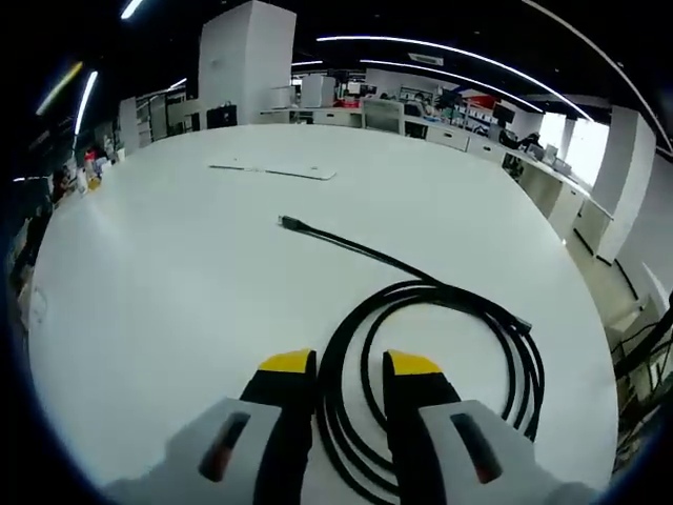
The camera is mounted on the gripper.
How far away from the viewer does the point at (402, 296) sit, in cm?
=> About 16.7 cm.
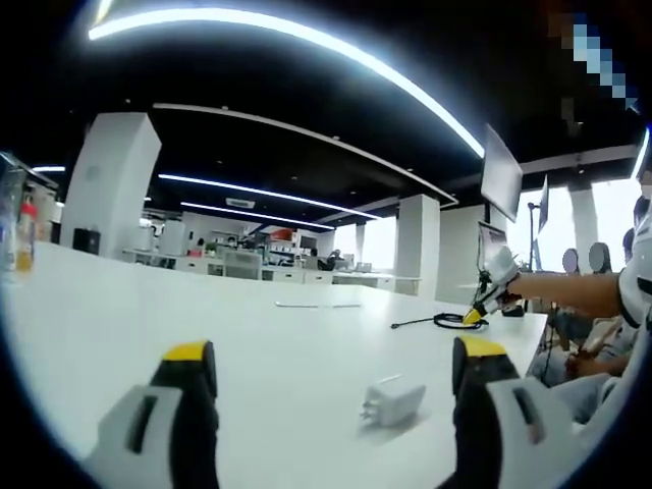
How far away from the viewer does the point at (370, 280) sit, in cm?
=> About 345.4 cm.
